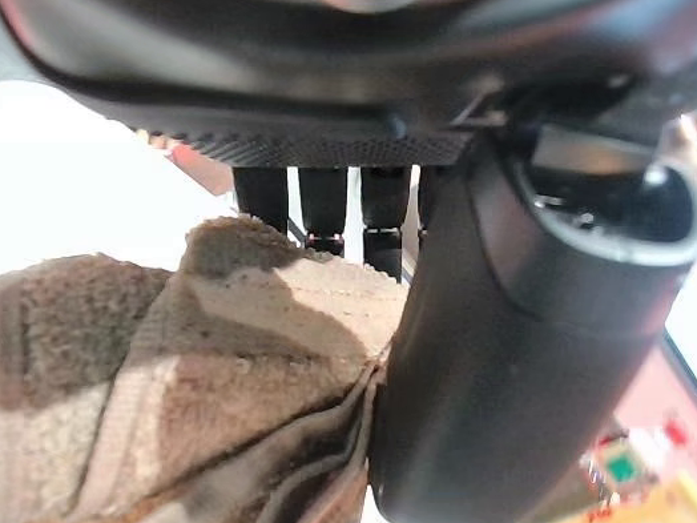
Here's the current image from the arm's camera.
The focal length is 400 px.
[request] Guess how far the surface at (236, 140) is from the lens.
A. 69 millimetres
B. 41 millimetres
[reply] A. 69 millimetres
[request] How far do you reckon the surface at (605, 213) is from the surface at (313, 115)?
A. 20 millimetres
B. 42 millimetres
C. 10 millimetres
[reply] B. 42 millimetres
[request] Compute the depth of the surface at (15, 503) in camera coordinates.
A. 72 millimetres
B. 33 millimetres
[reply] A. 72 millimetres
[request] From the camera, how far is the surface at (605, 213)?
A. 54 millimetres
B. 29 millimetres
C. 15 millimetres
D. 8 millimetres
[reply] A. 54 millimetres
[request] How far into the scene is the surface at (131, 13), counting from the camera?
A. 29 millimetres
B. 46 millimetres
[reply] B. 46 millimetres
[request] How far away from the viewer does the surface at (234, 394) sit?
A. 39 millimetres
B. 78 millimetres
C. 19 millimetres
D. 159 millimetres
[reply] B. 78 millimetres
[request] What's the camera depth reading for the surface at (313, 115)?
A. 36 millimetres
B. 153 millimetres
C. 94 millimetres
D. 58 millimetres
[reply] D. 58 millimetres
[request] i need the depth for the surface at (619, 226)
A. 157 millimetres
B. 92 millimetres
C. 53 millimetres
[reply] C. 53 millimetres
